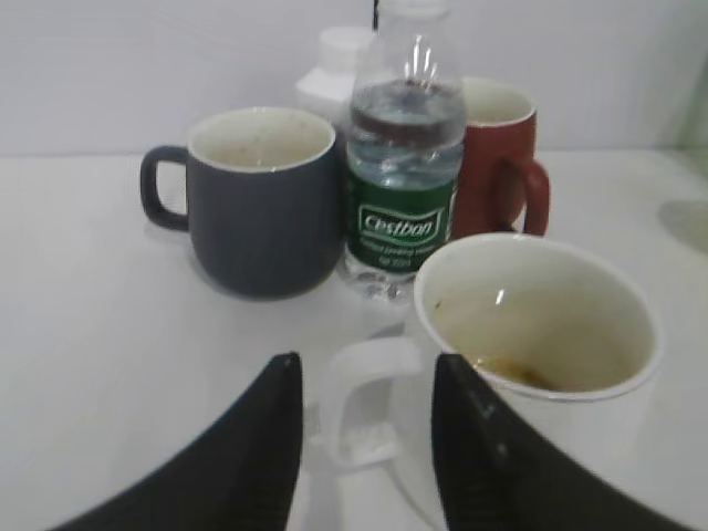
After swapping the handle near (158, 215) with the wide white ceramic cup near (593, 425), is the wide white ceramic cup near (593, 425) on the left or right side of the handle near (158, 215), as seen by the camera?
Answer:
left
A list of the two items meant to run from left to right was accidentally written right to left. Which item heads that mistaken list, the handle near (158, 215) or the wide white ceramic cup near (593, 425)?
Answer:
the wide white ceramic cup
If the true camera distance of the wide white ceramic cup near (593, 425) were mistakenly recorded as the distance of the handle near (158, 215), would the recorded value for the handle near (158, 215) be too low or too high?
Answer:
too low
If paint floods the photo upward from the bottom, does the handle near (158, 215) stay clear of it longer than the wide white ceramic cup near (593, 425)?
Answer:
yes
